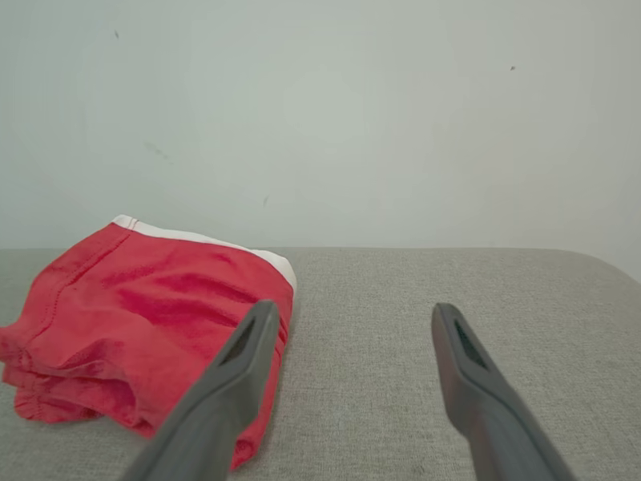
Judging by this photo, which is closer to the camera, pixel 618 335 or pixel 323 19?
pixel 618 335

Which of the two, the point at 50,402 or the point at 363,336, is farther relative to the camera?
the point at 363,336

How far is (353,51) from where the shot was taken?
1.846 ft

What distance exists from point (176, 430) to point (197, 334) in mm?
179

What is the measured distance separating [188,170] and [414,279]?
0.440 meters

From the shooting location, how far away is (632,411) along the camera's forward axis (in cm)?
22.5

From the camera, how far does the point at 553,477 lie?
0.189 ft

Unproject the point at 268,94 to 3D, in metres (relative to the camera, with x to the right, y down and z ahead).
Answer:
(-0.075, -0.213, 0.599)

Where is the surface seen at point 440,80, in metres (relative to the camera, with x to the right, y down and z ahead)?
(0.173, -0.231, 0.566)

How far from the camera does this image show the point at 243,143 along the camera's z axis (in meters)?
0.632

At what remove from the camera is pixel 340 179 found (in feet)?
2.105

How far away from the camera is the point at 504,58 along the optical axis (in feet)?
1.785

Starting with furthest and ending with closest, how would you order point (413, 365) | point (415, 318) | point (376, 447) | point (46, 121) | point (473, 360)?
point (46, 121) → point (415, 318) → point (413, 365) → point (376, 447) → point (473, 360)

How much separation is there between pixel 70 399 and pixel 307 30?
1.702ft

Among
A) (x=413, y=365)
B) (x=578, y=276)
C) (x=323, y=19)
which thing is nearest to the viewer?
(x=413, y=365)

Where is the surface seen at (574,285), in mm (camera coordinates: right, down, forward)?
(248, 44, 363)

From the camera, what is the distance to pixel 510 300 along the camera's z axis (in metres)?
0.335

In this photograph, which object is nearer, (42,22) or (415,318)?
(415,318)

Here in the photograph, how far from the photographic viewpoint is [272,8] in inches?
21.70

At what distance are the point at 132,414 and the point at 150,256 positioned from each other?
11.2 cm

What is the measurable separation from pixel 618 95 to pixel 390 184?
36.2cm

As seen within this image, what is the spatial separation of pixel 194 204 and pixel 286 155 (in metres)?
0.178

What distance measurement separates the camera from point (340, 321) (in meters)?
0.311
